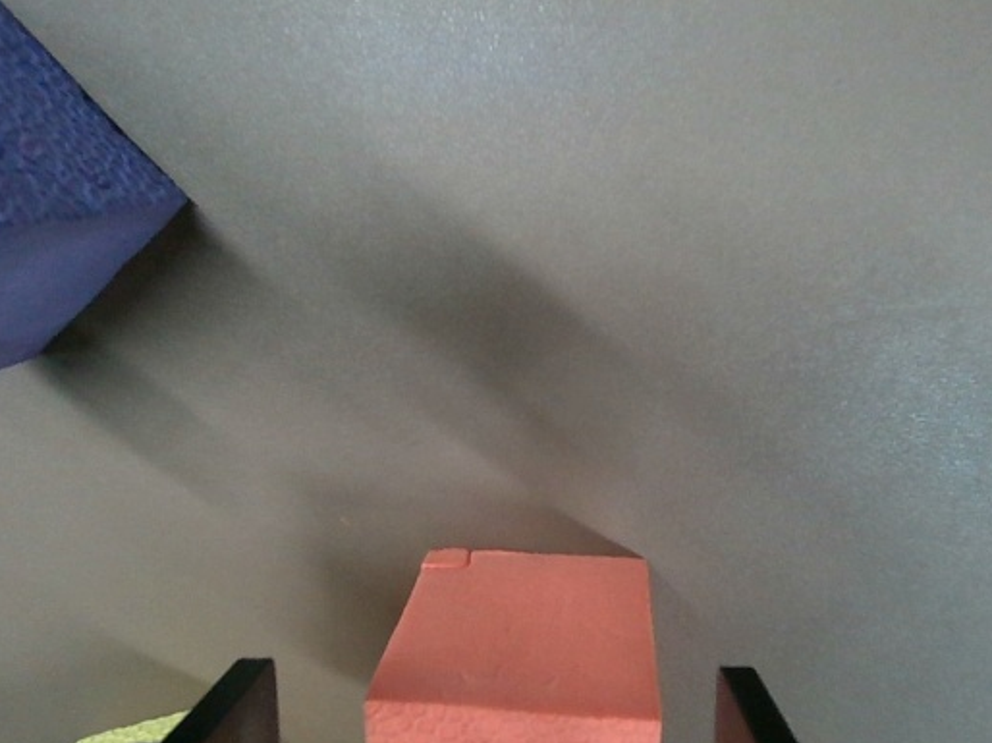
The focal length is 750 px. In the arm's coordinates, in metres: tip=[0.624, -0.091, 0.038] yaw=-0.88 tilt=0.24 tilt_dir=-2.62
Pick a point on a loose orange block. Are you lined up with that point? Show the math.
Loose orange block: pixel (514, 713)
Where the gripper would land: (497, 703)
Gap right in the image ~ 0.005 m
Gap up in the image ~ 0.010 m
Image right, in the arm's axes = (cos(yaw), sin(yaw)) = (cos(-0.88), sin(-0.88)) = (0.637, -0.771)
Image up, in the arm's axes = (-sin(yaw), cos(yaw)) = (0.771, 0.637)
Move = gap right * image right + gap up * image up = 0.005 * (0.637, -0.771) + 0.010 * (0.771, 0.637) = (0.011, 0.003) m
New position = tip + move = (0.624, -0.091) + (0.011, 0.003) = (0.635, -0.088) m
Distance to move = sqrt(0.011**2 + 0.003**2) = 0.011 m
Lined up (within 0.02 m)? 0.011 < 0.02, so yes
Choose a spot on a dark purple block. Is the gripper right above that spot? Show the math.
Dark purple block: pixel (20, 238)
Where the gripper would land: (497, 703)
Gap right in the image ~ -0.079 m
Gap up in the image ~ 0.102 m
Image right, in the arm's axes = (cos(yaw), sin(yaw)) = (cos(-0.88), sin(-0.88)) = (0.637, -0.771)
Image up, in the arm's axes = (-sin(yaw), cos(yaw)) = (0.771, 0.637)
Move = gap right * image right + gap up * image up = -0.079 * (0.637, -0.771) + 0.102 * (0.771, 0.637) = (0.028, 0.126) m
New position = tip + move = (0.624, -0.091) + (0.028, 0.126) = (0.652, 0.035) m
Distance to move = sqrt(0.028**2 + 0.126**2) = 0.129 m
Lined up (within 0.02 m)? 0.129 >= 0.02, so no
